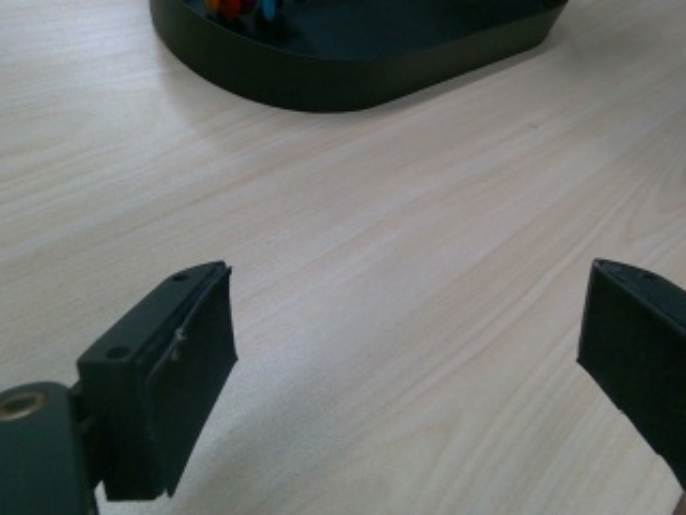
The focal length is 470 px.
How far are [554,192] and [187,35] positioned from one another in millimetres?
188

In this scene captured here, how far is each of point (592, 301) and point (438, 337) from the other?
0.265ft

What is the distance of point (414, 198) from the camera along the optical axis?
0.672 ft

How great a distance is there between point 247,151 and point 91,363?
0.480ft

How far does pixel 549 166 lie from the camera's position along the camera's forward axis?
24.1cm

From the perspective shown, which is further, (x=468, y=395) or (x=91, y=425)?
(x=468, y=395)

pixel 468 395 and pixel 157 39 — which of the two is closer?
pixel 468 395

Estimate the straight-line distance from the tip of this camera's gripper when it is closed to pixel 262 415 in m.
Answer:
0.063

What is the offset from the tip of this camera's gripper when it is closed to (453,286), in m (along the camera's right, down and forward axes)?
(0.029, 0.005, 0.070)

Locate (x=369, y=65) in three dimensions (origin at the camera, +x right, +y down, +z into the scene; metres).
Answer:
(0.012, -0.087, 0.209)

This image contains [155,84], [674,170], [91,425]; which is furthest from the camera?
[674,170]

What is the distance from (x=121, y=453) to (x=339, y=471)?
82 mm

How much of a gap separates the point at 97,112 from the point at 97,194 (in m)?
0.044

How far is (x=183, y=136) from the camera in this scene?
19.5 centimetres

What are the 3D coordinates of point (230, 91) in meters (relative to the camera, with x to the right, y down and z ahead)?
(-0.052, -0.077, 0.216)

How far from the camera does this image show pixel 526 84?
0.281 meters

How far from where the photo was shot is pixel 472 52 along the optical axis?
10.16 inches

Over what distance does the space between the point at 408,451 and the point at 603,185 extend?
18.4 cm

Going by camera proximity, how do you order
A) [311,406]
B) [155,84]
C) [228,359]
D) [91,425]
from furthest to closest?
[155,84]
[311,406]
[228,359]
[91,425]

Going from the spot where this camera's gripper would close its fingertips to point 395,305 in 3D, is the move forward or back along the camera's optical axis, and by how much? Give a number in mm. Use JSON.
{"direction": "forward", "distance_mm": 60}

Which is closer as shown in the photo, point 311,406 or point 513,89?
point 311,406

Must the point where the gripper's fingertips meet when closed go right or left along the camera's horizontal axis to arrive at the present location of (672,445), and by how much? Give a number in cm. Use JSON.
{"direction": "right", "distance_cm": 3.8}

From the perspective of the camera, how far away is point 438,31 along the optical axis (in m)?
0.289

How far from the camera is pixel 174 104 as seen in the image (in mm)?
205

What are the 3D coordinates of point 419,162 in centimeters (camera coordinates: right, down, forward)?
(3.6, -4.5, 21.9)

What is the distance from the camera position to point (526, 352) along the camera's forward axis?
17.3 centimetres

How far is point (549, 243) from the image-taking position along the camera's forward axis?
0.208m
